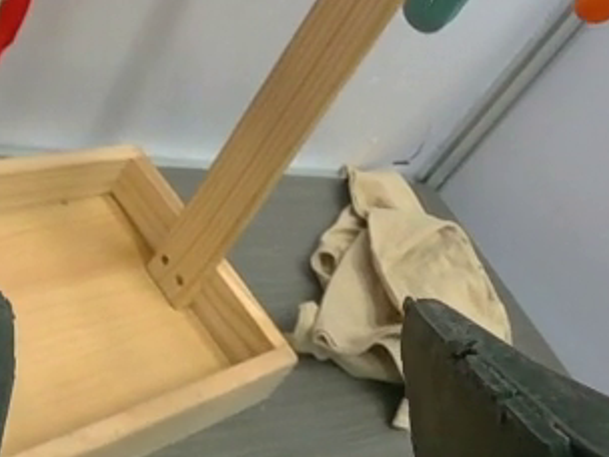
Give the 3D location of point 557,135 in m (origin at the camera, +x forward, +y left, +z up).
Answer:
(1.009, -0.283, 0.106)

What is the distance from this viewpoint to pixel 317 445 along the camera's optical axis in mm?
682

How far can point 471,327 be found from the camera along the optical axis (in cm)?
12.4

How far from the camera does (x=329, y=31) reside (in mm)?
557

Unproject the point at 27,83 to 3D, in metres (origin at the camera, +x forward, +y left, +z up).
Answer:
(0.702, 0.233, 0.122)

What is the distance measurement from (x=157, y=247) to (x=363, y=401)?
0.218 meters

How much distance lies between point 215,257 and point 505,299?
18.23 inches

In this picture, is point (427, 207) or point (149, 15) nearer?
point (149, 15)

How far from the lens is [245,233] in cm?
82.1

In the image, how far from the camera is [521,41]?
1.002 meters

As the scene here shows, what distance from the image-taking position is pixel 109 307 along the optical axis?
653mm

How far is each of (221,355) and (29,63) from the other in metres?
0.284

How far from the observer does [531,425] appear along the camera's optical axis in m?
0.090

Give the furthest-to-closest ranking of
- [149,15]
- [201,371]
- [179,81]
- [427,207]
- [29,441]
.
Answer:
[427,207]
[179,81]
[149,15]
[201,371]
[29,441]

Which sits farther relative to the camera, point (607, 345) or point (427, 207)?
point (427, 207)

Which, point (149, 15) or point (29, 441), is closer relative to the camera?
point (29, 441)

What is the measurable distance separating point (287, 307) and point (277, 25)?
0.258m

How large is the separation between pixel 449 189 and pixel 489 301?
10.74 inches

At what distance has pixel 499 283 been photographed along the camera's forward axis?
103.2 centimetres

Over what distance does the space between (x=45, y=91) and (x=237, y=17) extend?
18.1 centimetres

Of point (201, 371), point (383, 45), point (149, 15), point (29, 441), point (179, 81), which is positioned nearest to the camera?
point (29, 441)

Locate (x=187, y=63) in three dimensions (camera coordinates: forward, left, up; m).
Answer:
(0.774, 0.107, 0.150)

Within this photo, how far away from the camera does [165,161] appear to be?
85.0 centimetres
